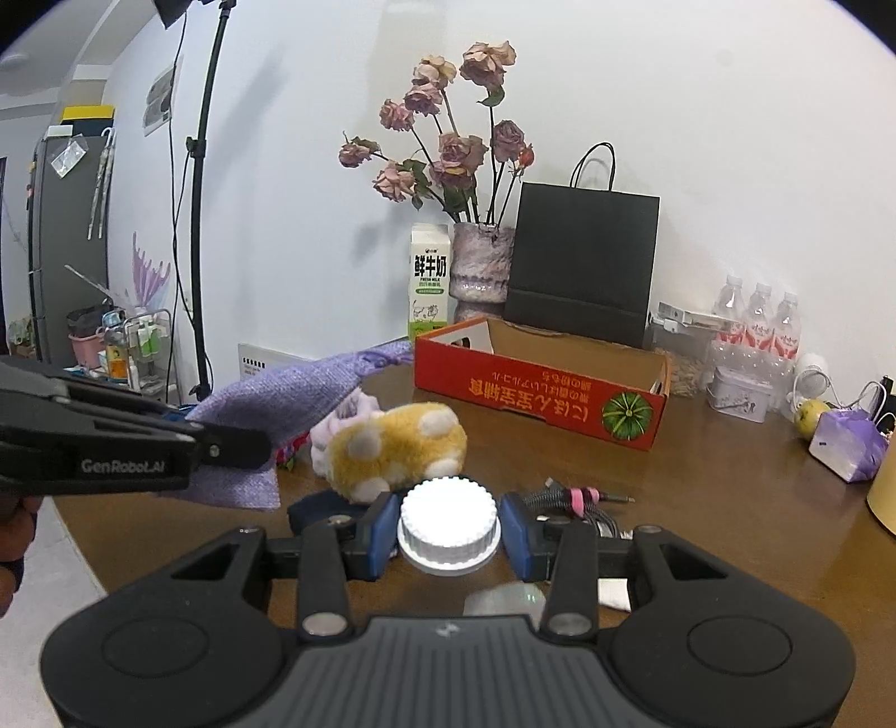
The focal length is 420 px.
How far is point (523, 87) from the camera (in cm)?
67.0
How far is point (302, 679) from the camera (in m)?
0.043
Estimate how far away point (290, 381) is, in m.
0.183
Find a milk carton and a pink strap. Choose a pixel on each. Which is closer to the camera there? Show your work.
Milk carton: at (430, 243), depth ≈ 71.8 cm
Pink strap: at (574, 491), depth ≈ 31.1 cm
Depths: 31.1 < 71.8
Closer to the camera: pink strap
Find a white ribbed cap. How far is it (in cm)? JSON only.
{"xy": [449, 527], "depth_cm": 13.3}
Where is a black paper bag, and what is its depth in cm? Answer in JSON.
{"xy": [583, 246], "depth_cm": 64.2}
